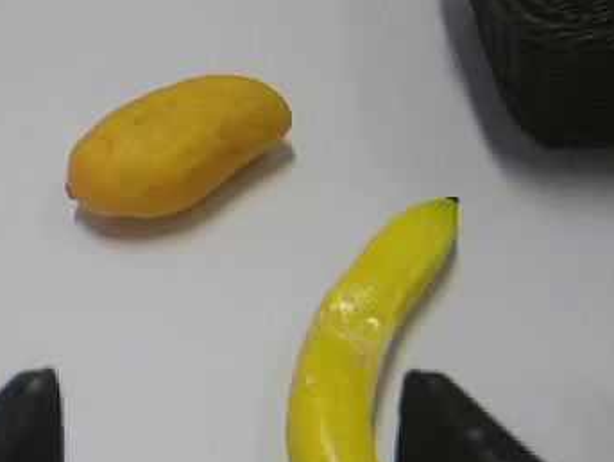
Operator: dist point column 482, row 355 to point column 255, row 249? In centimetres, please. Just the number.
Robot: 11.2
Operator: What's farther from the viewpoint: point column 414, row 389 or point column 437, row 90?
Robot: point column 437, row 90
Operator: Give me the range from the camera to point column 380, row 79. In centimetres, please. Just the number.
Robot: 50.5
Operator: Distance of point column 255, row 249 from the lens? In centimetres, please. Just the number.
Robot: 42.2
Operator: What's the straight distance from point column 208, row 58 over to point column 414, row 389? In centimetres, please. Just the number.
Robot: 42.1
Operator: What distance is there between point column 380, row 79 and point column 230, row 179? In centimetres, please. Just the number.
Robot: 11.4
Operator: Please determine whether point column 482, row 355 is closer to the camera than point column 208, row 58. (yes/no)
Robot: Yes
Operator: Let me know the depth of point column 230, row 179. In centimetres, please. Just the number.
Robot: 45.0
